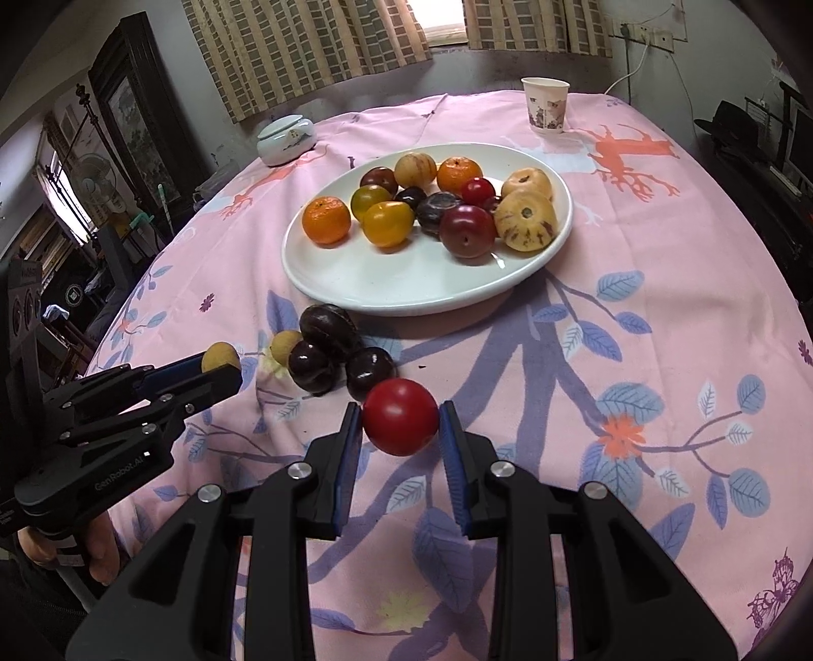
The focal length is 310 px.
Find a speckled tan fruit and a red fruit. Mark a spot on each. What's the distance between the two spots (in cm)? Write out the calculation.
Speckled tan fruit: pixel (526, 221), depth ≈ 19.0 cm
Red fruit: pixel (399, 414), depth ≈ 11.4 cm
Offset in the image plane ≈ 13.5 cm
Depth offset = 19.0 - 11.4 = 7.6 cm
Distance = √(offset in the image plane² + depth offset²) = √(13.5² + 7.6²) = 15.5 cm
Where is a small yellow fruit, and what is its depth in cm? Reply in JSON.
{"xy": [218, 354], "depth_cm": 16.0}
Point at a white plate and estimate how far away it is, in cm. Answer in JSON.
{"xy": [421, 278], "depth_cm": 22.8}
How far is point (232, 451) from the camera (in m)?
0.18
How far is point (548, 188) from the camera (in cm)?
21.9
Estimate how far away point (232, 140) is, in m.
1.21
